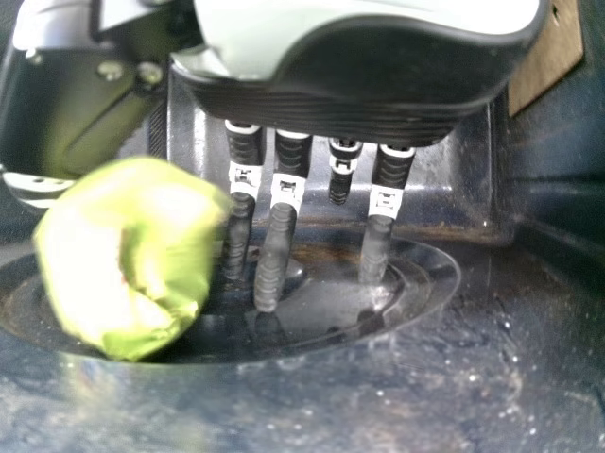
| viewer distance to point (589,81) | 0.087 meters |
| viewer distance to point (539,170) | 0.141 meters |
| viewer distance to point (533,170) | 0.148 meters |
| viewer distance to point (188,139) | 0.324 meters |
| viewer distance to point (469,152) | 0.254 meters |
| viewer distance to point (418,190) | 0.273 meters |
